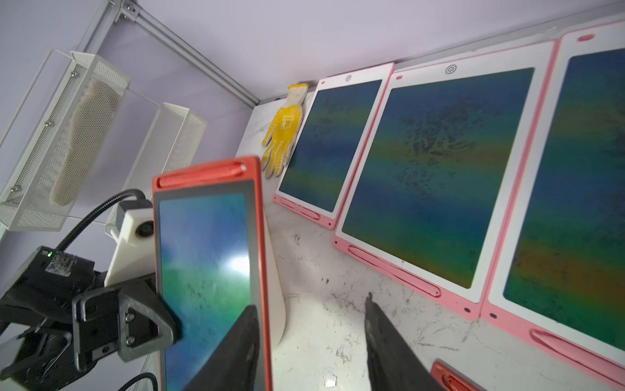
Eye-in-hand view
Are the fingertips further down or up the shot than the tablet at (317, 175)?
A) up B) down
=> B
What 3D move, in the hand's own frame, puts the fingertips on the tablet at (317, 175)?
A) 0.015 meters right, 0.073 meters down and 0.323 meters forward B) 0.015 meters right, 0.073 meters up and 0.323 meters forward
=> A
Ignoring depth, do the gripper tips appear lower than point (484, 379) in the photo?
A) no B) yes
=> A
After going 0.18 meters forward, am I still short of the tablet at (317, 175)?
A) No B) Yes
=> B
